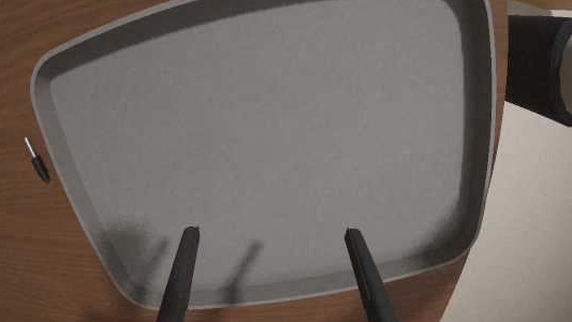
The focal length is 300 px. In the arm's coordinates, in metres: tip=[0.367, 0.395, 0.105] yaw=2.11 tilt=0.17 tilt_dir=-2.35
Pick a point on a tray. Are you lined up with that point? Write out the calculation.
Tray: pixel (278, 132)
Spot straight below the gripper: (271, 161)
Error right in the image ≈ 0.003 m
Error up in the image ≈ 0.018 m
Image right, in the arm's axes = (cos(yaw), sin(yaw)) = (cos(2.11), sin(2.11)) = (-0.513, 0.858)
Image up, in the arm's axes = (-sin(yaw), cos(yaw)) = (-0.858, -0.513)
Move = error right × image right + error up × image up = 0.003 × (-0.513, 0.858) + 0.018 × (-0.858, -0.513) = (-0.017, -0.007) m
New position = tip + move = (0.367, 0.395) + (-0.017, -0.007) = (0.350, 0.388) m
Distance to move = √((-0.017)² + (-0.007)²) = 0.018 m
Lined up (within 0.02 m)? 0.018 < 0.02, so yes
